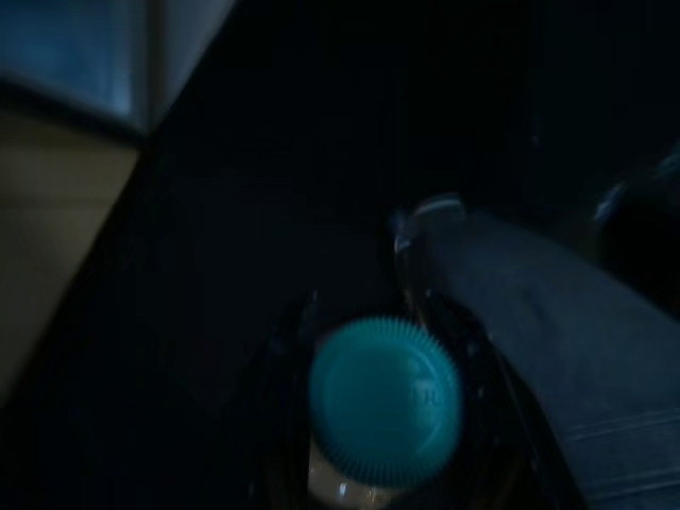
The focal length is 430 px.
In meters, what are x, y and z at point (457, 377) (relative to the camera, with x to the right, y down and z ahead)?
(0.020, 0.023, 0.079)

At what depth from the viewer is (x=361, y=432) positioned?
0.074 meters

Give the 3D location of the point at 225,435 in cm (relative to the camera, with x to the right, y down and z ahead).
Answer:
(-2.0, 3.0, 7.0)

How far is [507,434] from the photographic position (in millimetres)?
70

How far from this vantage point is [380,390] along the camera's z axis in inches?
2.99

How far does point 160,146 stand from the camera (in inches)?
23.69

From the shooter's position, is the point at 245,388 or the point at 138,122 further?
the point at 138,122

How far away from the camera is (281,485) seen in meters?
0.066

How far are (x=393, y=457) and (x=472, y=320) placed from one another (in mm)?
33

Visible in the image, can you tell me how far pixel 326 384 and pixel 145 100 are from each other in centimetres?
62.4

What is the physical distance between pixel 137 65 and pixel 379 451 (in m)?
0.655

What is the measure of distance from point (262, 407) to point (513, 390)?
43mm

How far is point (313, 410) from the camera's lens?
3.03 inches

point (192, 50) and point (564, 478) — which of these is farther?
point (192, 50)

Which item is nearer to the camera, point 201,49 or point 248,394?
point 248,394

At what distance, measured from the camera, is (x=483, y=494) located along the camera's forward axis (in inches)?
2.80

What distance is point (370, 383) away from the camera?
7.7 cm

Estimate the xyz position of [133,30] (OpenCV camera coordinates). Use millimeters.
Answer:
(-284, -299, 571)

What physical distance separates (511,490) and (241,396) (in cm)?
4.6

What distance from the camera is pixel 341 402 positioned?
7.6 cm

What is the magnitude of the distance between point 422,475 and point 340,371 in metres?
0.022
